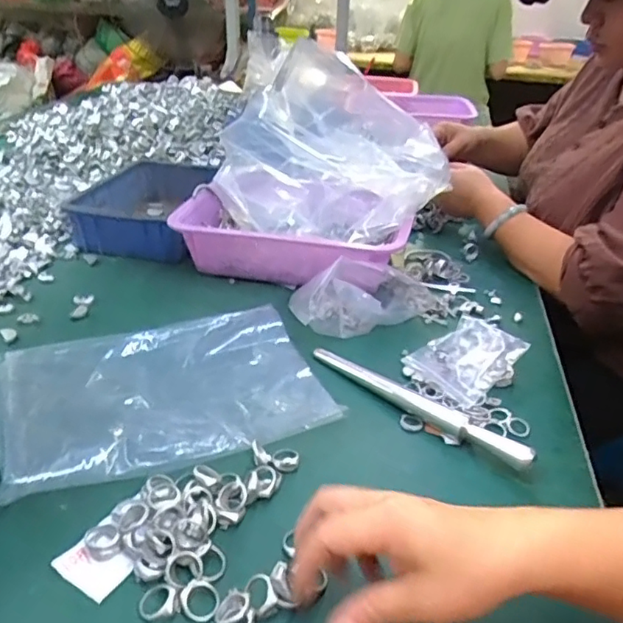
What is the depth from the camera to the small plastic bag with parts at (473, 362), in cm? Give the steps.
Edges: (401, 362), (529, 344)
Real span across the view: about 13.3 cm
Span in the image = sqrt((529 - 401)^2 + (362 - 344)^2) = 129 px
Focal length: about 560 px
Depth = focal length * real span / span in the image = 560 * 13.3 / 129 = 57.7 cm
